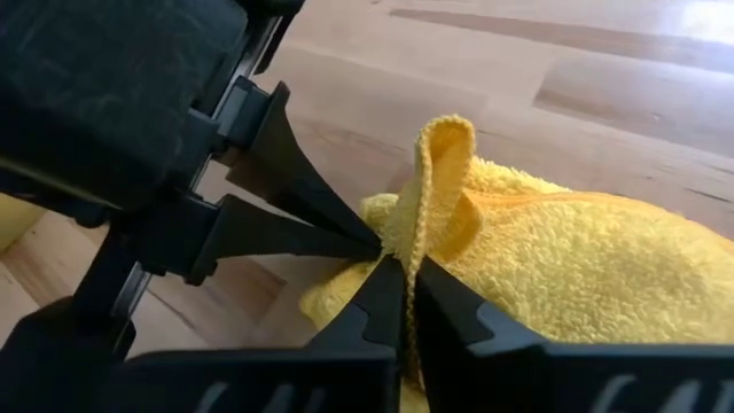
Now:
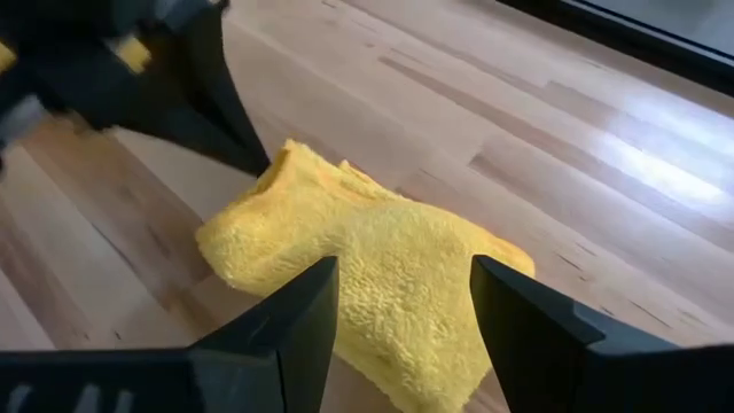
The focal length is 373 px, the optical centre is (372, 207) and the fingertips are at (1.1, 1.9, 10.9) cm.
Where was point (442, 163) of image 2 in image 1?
[497, 114]
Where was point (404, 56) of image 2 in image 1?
[418, 0]
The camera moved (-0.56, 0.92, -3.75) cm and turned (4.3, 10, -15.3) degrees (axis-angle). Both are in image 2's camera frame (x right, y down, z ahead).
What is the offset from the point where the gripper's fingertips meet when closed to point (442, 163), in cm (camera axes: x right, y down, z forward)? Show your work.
In image 1: (497, 114)
Lens distortion: small
With the camera's turn undone = (497, 114) rotated by (-4.3, -10, 15.3) degrees = (443, 172)
Shift in y = 172 - 163 = 9 px, too small to triangulate
Depth ≈ 24.2 cm
Right of the camera = (x - centre x) * depth / focal length = (442 - 372) * 24.2 / 373 = 4.5 cm
Down from the camera = (y - centre y) * depth / focal length = (163 - 207) * 24.2 / 373 = -2.9 cm
From the fingertips = (right, down, depth) - fingertips = (4.5, -2.9, 24.2) - (1.1, 1.9, 10.9) = (3.4, -4.8, 13.3) cm
If I closed now, would that point be between the fingertips? no
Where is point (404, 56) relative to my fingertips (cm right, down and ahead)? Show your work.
In image 1: (418, 0)
Lens distortion: small
With the camera's turn undone = (418, 0) rotated by (-4.3, -10, 15.3) degrees = (399, 48)
Shift in y = 48 - 56 = -8 px, too small to triangulate
Depth ≈ 30.4 cm
Right of the camera = (x - centre x) * depth / focal length = (404 - 372) * 30.4 / 373 = 2.6 cm
Down from the camera = (y - centre y) * depth / focal length = (56 - 207) * 30.4 / 373 = -12.3 cm
From the fingertips = (right, down, depth) - fingertips = (2.6, -12.3, 30.4) - (1.1, 1.9, 10.9) = (1.5, -14.2, 19.5) cm
If I closed now, would that point be between the fingertips? no
